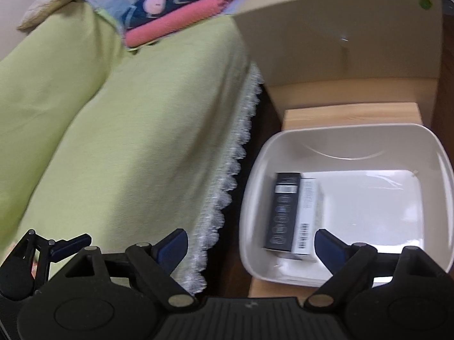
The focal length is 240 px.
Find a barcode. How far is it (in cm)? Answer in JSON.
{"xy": [304, 227], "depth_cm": 32.8}
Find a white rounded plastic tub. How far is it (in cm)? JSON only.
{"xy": [386, 179], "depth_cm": 37.4}
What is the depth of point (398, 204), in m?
0.345
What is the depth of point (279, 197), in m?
0.359
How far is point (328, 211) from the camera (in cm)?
39.5
